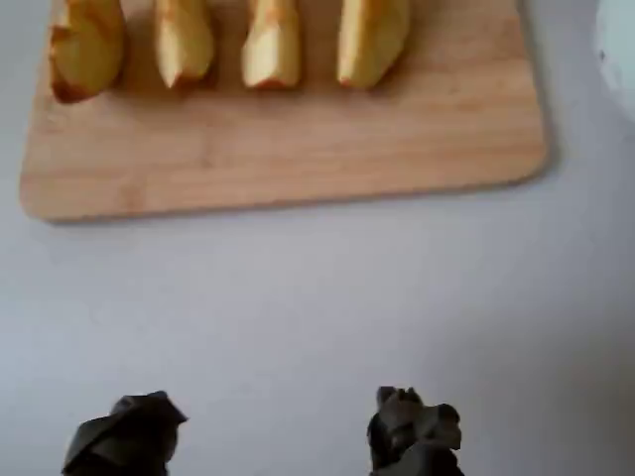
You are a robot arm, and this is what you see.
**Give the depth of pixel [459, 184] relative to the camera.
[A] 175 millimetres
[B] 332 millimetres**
A

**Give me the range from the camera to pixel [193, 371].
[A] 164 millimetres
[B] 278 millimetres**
A

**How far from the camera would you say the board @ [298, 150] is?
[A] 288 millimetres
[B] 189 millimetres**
B

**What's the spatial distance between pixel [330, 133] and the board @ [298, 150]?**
20 millimetres

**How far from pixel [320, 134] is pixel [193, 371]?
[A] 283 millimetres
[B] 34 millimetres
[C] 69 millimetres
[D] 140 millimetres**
D

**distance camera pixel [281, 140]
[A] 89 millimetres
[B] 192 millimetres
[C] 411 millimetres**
B

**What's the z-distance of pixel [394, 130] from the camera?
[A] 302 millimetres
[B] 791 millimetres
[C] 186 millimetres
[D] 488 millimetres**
C

